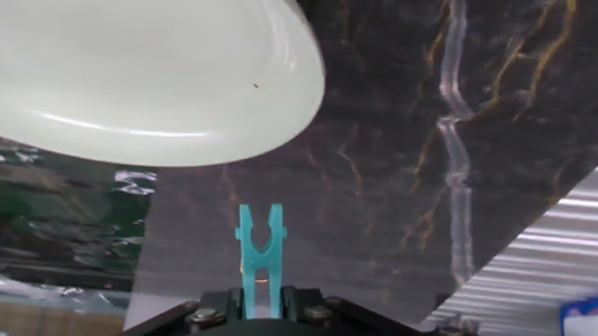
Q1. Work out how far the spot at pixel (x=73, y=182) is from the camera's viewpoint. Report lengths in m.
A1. 0.461 meters

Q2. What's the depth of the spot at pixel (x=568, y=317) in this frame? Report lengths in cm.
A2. 67.2 centimeters

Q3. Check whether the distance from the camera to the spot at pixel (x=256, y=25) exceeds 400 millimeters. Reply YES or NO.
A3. NO

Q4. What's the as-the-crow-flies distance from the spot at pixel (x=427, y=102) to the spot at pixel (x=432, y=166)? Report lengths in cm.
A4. 7.9 centimeters

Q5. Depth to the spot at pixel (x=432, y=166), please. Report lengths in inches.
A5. 14.4 inches

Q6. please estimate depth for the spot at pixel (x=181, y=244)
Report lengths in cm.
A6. 60.4 centimeters

